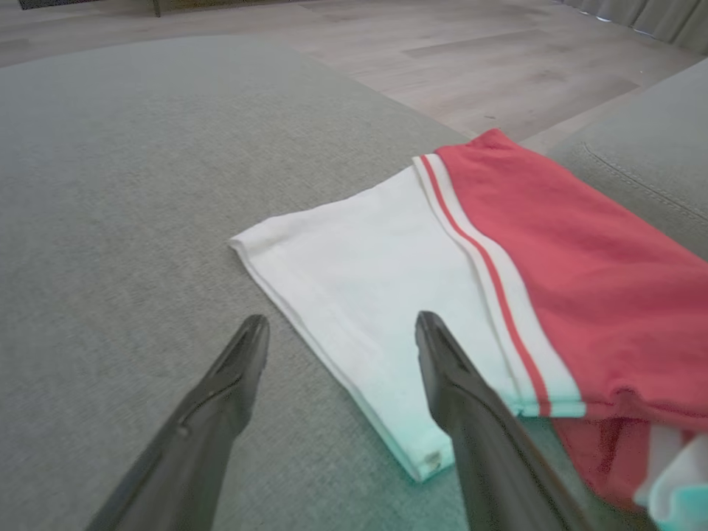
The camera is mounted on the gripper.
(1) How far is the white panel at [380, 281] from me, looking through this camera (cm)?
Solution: 16.1 centimetres.
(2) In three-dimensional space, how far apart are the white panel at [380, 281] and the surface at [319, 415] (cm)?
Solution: 6.4 centimetres.
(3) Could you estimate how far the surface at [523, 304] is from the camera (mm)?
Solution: 148 millimetres.
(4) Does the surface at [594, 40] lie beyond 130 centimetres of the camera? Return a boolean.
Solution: True
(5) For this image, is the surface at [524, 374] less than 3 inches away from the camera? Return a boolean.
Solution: False
